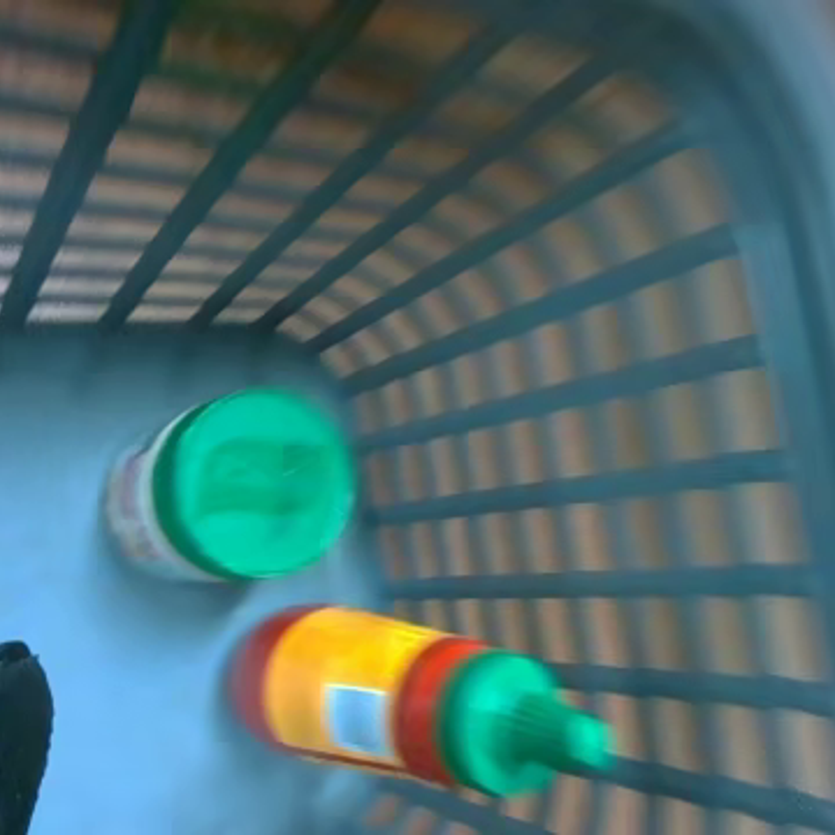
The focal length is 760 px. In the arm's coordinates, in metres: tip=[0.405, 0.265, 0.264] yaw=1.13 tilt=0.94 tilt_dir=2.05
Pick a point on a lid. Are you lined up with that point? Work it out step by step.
Lid: at (253, 465)
Going straight down, the gripper lands at: (38, 629)
Gap right in the picture ≈ 0.041 m
Gap up in the picture ≈ 0.056 m
Picture right, in the arm's axes = (cos(yaw), sin(yaw)) = (cos(1.13), sin(1.13)) = (0.427, 0.904)
Picture up, in the arm's axes = (-sin(yaw), cos(yaw)) = (-0.904, 0.427)
Move = gap right × picture right + gap up × picture up = 0.041 × (0.427, 0.904) + 0.056 × (-0.904, 0.427) = (-0.033, 0.061) m
Target = tip + move = (0.405, 0.265) + (-0.033, 0.061) = (0.372, 0.326) m
Length of the move = √((-0.033)² + 0.061²) = 0.069 m
Lined up (within 0.02 m)? 0.069 ≥ 0.02, so no
